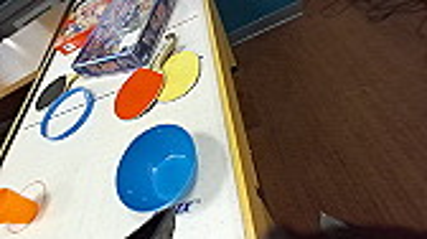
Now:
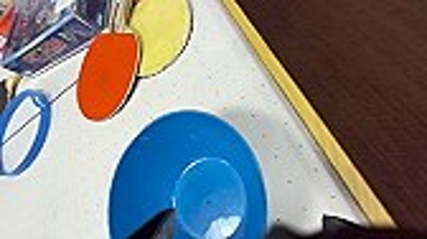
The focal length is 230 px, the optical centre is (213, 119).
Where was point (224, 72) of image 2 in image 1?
[205, 112]
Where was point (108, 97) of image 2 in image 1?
[134, 107]
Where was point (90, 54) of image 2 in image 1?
[131, 78]
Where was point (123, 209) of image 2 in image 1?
[126, 167]
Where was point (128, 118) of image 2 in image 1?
[142, 123]
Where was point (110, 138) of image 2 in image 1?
[128, 132]
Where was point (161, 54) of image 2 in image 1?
[174, 91]
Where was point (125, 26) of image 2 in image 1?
[159, 68]
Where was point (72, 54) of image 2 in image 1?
[120, 74]
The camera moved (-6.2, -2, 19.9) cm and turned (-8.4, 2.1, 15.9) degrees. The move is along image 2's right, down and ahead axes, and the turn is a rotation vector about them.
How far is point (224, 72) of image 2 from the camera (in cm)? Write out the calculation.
Same point in image 1: (205, 112)
Lens distortion: small
With the camera's turn undone = (205, 112) rotated by (8.4, -2.1, -15.9) degrees = (190, 82)
Parallax in x = 190 - 224 = -34 px
Pixels from centre = 190 - 213 = -23 px
Depth = (focal length * move right - pixels from centre * move ahead) / parallax = (230 * (-6.2) - (-23) * 19.9) / (-34) = (-1426 - (-457.7)) / (-34) = -968.3 / (-34) = 28.5 cm
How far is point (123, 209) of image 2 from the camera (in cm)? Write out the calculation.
Same point in image 1: (126, 167)
Lens distortion: small
With the camera's turn undone = (126, 167) rotated by (8.4, -2.1, -15.9) degrees = (131, 156)
Parallax in y = 156 - 209 = -53 px
Pixels from centre = 156 - 119 = 37 px
Depth = (focal length * move down - pixels from centre * move ahead) / parallax = (230 * (-2) - 37 * 19.9) / (-53) = (-460 - 736.3) / (-53) = -1196.3 / (-53) = 22.6 cm
